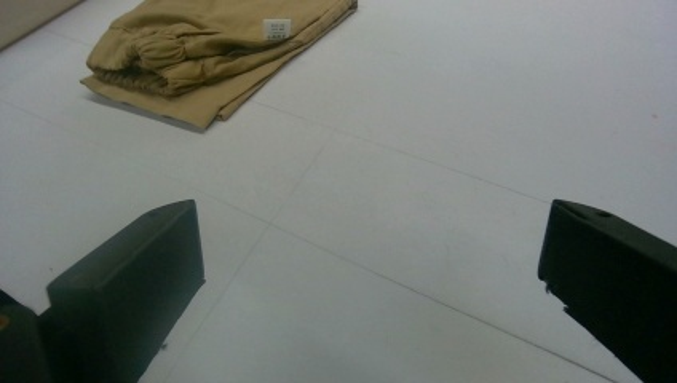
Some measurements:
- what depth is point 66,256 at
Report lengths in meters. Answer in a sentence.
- The depth of point 66,256 is 0.218 m.
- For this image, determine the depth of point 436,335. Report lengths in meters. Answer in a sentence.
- In camera coordinates, point 436,335 has a depth of 0.182 m.
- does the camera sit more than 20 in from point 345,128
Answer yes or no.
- No.
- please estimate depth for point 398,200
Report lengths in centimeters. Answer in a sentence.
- The distance between the lens and point 398,200 is 23.0 cm.
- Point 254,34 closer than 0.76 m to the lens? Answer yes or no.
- Yes.
